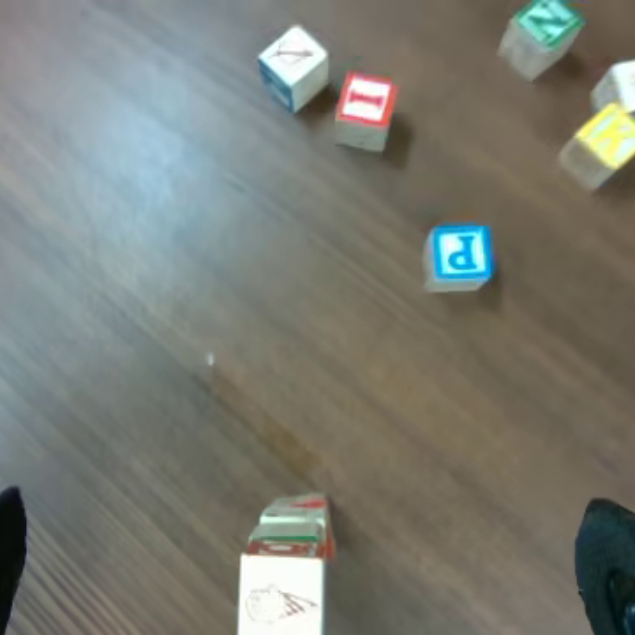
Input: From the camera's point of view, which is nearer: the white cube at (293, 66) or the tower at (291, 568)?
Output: tower
